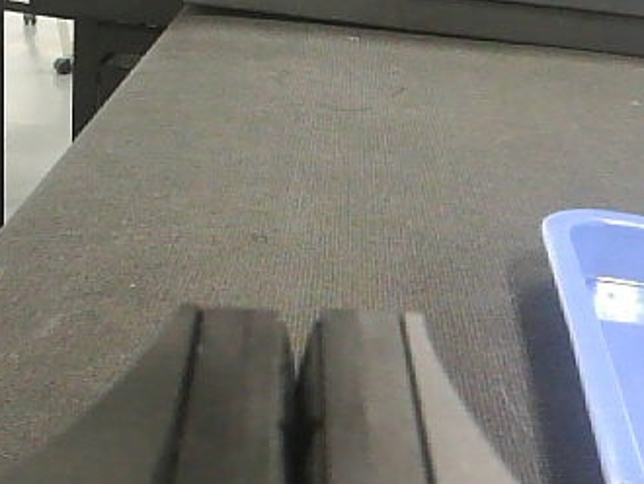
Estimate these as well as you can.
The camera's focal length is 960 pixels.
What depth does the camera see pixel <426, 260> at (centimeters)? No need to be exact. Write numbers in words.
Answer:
Fifty-two centimetres.
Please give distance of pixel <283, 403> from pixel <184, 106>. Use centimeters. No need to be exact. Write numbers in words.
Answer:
Sixty-three centimetres.
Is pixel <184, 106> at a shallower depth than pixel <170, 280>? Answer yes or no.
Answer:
No.
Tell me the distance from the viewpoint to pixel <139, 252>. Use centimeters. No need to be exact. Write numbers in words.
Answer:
Forty-nine centimetres.
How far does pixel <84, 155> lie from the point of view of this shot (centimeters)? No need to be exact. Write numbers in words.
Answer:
Sixty centimetres.
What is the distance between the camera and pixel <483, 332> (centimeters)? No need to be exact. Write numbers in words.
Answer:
Forty-five centimetres.
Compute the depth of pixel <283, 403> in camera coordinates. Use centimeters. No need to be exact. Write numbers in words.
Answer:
Ten centimetres.
